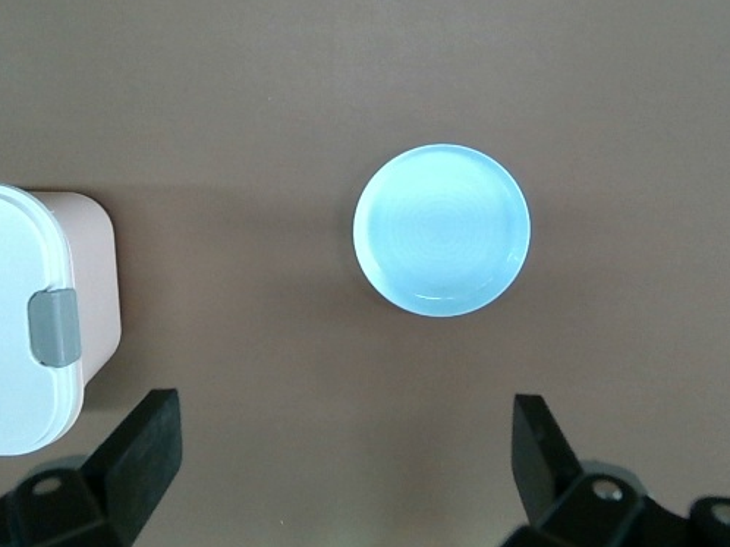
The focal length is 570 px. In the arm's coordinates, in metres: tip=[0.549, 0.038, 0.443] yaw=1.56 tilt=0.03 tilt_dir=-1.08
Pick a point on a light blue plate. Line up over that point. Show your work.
Light blue plate: pixel (441, 230)
Spot straight below the gripper: (386, 201)
Error right in the image ~ 0.059 m
Error up in the image ~ -0.031 m
Image right, in the arm's axes = (cos(yaw), sin(yaw)) = (cos(1.56), sin(1.56)) = (0.011, 1.000)
Image up, in the arm's axes = (-sin(yaw), cos(yaw)) = (-1.000, 0.011)
Move = error right * image right + error up * image up = 0.059 * (0.011, 1.000) + (-0.031) * (-1.000, 0.011) = (0.032, 0.059) m
New position = tip + move = (0.549, 0.038) + (0.032, 0.059) = (0.581, 0.097) m
Distance to move = sqrt(0.032**2 + 0.059**2) = 0.067 m
Lined up before moving (within 0.02 m)? 0.067 >= 0.02, so no
